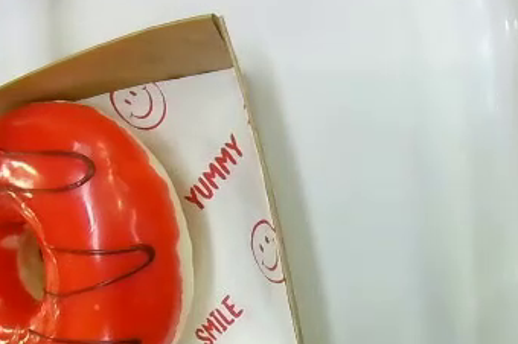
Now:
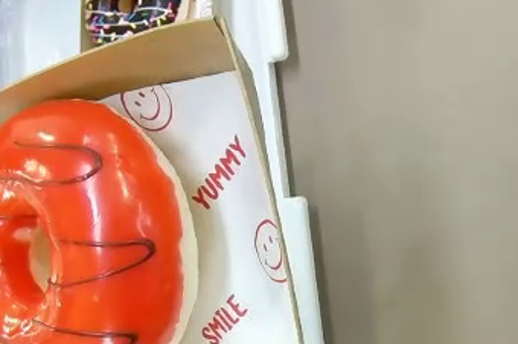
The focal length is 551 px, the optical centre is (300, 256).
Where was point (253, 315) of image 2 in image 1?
moved
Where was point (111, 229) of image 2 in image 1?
moved
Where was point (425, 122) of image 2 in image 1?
out of view
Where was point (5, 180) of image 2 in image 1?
moved
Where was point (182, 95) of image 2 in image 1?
moved
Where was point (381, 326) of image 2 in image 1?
out of view
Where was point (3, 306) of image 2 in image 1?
moved
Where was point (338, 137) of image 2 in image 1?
out of view
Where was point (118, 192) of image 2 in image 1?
moved
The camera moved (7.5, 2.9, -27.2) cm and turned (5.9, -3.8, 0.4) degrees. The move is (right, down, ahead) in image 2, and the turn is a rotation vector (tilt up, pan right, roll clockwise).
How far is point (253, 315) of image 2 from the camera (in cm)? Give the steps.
Match in image 1: it moved, so can't triangulate
Estimated depth ≈ 15.7 cm
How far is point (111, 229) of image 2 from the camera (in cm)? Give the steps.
Match in image 1: it moved, so can't triangulate
Estimated depth ≈ 13.3 cm
